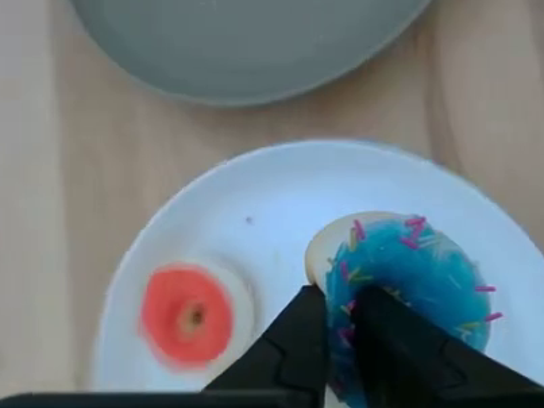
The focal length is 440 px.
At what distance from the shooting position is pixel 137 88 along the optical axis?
0.23 m

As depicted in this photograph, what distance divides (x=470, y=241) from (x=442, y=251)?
0.258ft

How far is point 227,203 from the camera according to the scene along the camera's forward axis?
20.4cm

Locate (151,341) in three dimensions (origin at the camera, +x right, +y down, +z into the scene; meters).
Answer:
(-0.051, 0.059, 0.188)

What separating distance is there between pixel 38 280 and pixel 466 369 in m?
0.23

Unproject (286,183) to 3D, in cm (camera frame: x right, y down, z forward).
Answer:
(0.7, -0.9, 19.5)

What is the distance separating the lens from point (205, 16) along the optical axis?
0.727 feet

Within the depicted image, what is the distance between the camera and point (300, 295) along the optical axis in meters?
0.10

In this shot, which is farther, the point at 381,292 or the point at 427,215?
the point at 427,215

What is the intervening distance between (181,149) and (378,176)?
100 millimetres

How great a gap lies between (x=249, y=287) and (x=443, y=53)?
0.14 metres

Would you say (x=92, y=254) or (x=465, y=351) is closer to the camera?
(x=465, y=351)

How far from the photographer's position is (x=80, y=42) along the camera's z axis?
0.25 m

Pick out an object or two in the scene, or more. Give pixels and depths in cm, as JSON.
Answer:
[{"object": "small red donut", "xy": [186, 314], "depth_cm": 18.7}, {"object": "blue sprinkled donut", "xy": [413, 288], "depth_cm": 9.9}]

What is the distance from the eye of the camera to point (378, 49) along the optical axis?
0.18 m

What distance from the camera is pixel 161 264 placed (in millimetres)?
203

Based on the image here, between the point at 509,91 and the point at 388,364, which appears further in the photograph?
the point at 509,91

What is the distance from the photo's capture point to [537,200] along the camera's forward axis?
0.17 metres
